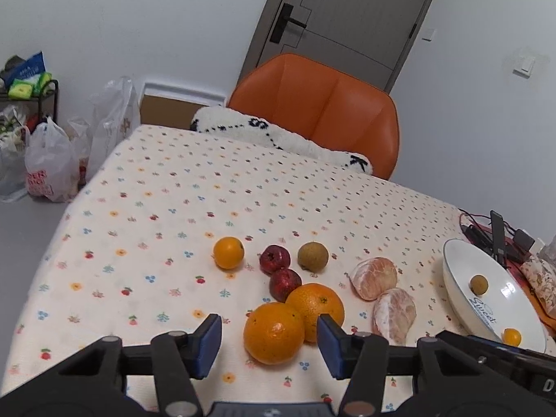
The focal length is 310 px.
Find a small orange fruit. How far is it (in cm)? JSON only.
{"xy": [228, 250], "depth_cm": 23.2}
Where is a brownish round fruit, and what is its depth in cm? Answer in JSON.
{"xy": [311, 254], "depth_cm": 26.7}
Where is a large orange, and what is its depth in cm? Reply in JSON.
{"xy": [273, 333], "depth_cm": 17.3}
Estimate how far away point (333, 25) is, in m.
1.294
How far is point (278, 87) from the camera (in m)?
0.755
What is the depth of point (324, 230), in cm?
33.9
